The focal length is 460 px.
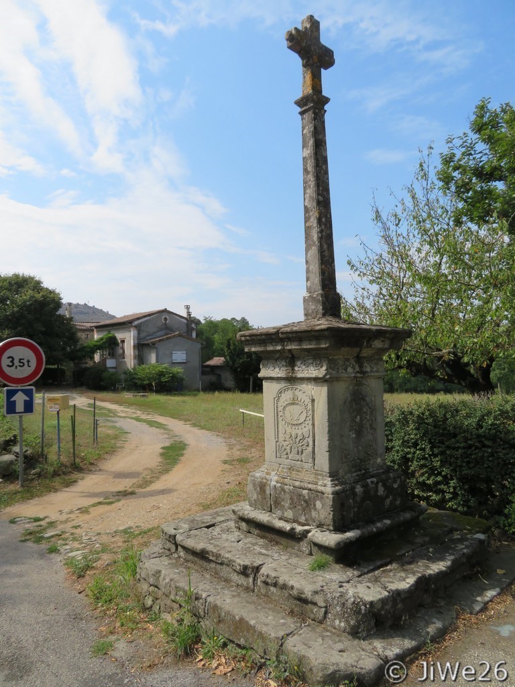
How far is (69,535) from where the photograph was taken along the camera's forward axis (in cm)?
570

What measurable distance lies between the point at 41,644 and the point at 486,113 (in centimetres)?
1214

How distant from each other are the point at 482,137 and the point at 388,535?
9.60m

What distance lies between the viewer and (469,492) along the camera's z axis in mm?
5441

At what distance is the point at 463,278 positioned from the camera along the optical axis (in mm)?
6961

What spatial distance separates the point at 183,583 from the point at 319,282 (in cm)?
275

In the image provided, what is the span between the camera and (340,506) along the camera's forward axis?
3623 mm

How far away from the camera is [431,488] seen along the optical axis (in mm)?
5762

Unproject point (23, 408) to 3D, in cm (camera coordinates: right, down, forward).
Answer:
(-378, 105, 740)

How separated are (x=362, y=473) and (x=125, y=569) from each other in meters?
2.37

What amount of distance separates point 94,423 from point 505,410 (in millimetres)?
10445

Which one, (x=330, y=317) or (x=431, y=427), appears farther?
(x=431, y=427)

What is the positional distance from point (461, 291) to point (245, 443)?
23.8 ft

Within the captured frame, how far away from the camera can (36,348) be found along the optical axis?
299 inches

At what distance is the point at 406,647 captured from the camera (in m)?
2.81

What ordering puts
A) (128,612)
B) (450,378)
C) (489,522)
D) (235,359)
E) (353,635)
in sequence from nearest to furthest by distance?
(353,635) → (128,612) → (489,522) → (450,378) → (235,359)

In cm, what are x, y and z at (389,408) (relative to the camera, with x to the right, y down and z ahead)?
(203, 99, 701)

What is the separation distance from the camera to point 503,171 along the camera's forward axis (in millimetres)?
9625

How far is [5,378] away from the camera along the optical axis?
282 inches

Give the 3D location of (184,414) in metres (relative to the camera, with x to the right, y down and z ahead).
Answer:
(-3.11, 3.00, 19.41)

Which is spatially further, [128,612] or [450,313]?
[450,313]

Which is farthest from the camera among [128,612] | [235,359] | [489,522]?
[235,359]

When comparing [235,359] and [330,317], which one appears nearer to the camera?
[330,317]
